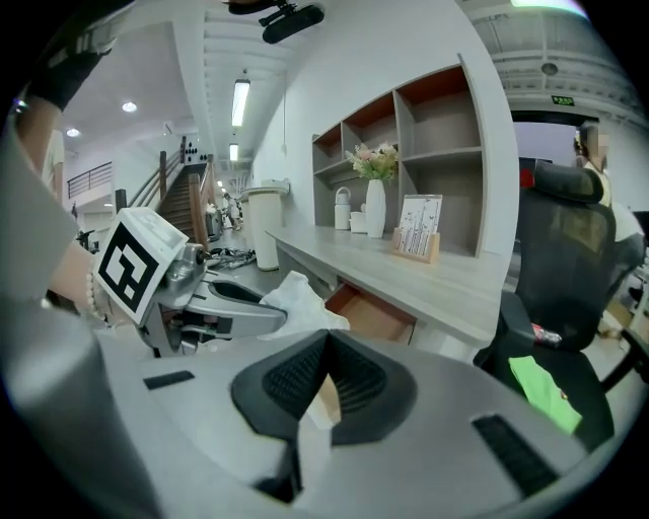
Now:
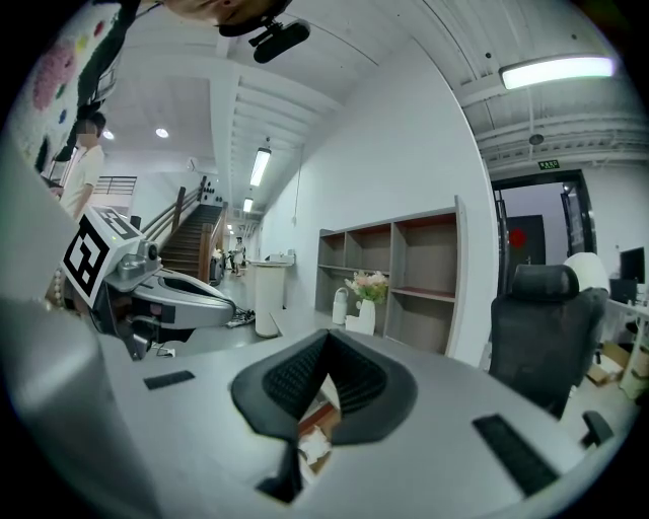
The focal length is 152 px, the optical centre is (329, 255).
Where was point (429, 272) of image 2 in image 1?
[443, 143]
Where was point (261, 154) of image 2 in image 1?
[239, 86]
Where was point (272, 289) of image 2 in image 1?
[268, 218]
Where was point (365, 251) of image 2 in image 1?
[366, 144]
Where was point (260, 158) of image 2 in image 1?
[238, 91]
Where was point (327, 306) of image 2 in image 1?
[328, 220]
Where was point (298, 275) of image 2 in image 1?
[295, 202]
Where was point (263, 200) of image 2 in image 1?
[249, 143]
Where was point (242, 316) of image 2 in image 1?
[244, 257]
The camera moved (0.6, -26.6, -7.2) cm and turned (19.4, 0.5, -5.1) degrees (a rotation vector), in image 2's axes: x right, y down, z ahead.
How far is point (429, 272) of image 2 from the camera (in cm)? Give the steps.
In image 1: (443, 143)
Lens distortion: too large to triangulate
Estimated depth: about 55.2 cm
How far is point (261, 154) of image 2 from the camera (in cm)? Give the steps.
In image 1: (239, 86)
Lens distortion: too large to triangulate
Estimated depth: about 185.9 cm
